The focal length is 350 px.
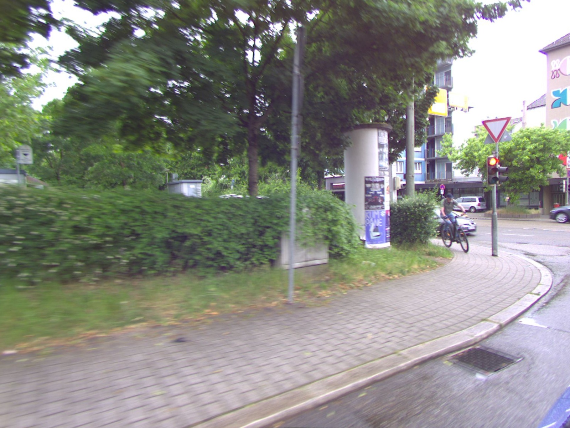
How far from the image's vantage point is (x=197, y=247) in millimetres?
6094

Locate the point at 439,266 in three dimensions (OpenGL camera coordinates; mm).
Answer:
(3645, -1204, -8247)

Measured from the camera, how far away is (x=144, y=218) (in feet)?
18.4

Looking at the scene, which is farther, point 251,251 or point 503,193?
point 503,193

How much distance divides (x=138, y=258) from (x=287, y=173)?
17238mm

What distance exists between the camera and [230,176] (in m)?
31.8

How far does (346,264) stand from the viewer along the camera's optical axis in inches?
275

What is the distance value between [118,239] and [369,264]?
4.57 metres

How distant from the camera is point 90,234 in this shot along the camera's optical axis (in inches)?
198

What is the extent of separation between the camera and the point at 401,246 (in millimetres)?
10677

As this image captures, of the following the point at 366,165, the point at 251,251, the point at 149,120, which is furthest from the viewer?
the point at 366,165

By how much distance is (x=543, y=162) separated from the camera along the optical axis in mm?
27815

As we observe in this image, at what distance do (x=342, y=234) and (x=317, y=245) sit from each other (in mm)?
535

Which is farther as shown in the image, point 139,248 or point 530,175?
point 530,175

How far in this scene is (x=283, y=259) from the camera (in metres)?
6.45

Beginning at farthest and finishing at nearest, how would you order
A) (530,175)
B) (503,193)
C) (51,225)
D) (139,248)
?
1. (503,193)
2. (530,175)
3. (139,248)
4. (51,225)

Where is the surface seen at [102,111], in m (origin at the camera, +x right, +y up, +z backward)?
(-3.02, 1.63, -5.97)

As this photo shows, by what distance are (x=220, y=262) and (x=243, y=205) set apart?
105 cm

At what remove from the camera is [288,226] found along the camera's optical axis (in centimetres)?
633

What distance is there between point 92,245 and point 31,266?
75cm

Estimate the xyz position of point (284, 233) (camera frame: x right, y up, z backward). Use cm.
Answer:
(-1, -33, -640)

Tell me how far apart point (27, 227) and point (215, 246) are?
2.52 metres

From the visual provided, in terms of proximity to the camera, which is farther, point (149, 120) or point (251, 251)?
point (149, 120)
